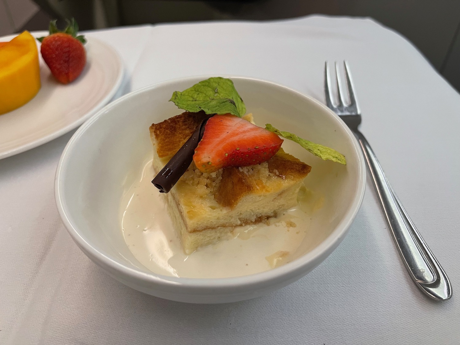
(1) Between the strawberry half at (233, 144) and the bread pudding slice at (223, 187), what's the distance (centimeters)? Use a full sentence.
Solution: The Euclidean distance from the strawberry half at (233, 144) to the bread pudding slice at (223, 187) measures 2 centimetres.
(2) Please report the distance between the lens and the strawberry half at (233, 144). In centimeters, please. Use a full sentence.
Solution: From the viewpoint of this photo, the strawberry half at (233, 144) is 16 centimetres away.
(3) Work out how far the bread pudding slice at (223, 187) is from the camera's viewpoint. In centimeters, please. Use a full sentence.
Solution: The bread pudding slice at (223, 187) lies at roughly 17 centimetres from the camera.
